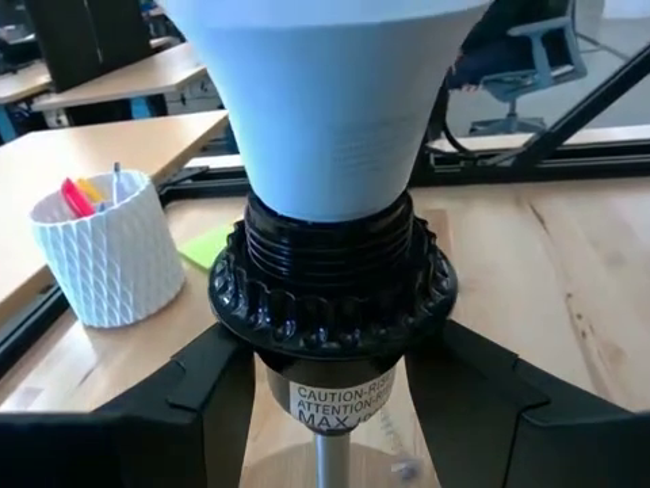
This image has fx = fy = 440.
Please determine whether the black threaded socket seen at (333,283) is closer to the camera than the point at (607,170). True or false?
True.

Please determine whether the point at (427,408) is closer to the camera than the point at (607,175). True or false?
True.

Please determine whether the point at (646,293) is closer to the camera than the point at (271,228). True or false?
False.

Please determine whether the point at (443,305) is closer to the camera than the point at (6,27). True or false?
True.

